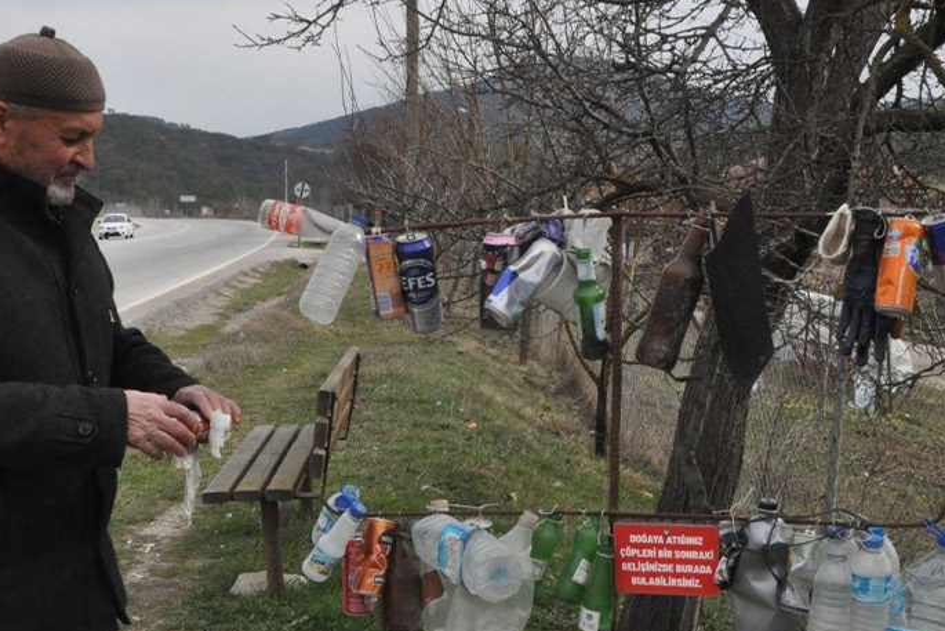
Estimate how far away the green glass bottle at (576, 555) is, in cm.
291.4
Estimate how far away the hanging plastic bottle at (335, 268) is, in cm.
317.6
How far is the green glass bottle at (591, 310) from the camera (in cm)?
292.6
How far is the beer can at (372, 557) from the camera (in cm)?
295.9
